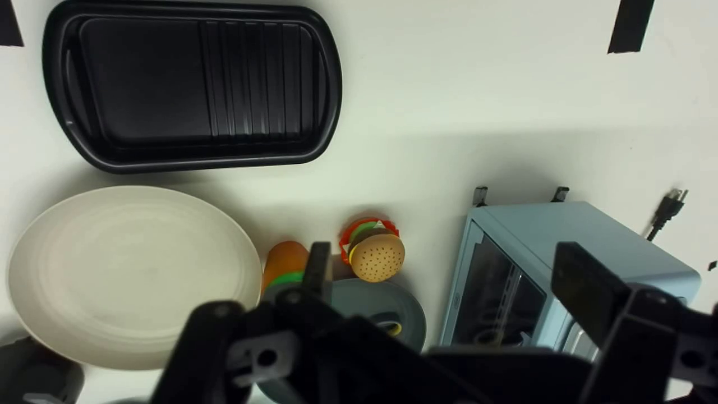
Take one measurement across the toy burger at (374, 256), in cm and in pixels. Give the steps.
Real span ≈ 8.0 cm
Edges: (360, 219), (383, 280)
Span in pixels = √((383 - 360)² + (280 - 219)²) = 65 px
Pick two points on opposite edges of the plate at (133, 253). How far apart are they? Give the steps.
Real span ≈ 24.2 cm
Edges: (32, 335), (221, 212)
Span in pixels = √((221 - 32)² + (335 - 212)²) = 225 px
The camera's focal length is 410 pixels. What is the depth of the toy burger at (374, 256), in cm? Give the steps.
Depth = focal length × real span / span in pixels = 410 × 8.0 / 65 = 50.5 cm
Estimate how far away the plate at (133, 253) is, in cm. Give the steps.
Depth = focal length × real span / span in pixels = 410 × 24.2 / 225 = 44.1 cm
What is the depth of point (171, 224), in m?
0.457
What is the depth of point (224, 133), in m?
0.430
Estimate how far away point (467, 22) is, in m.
0.442
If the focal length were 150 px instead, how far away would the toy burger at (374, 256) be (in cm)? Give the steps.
Depth = focal length × real span / span in pixels = 150 × 8.0 / 65 = 18.5 cm
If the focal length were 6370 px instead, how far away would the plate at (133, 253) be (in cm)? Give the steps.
Depth = focal length × real span / span in pixels = 6370 × 24.2 / 225 = 685.1 cm
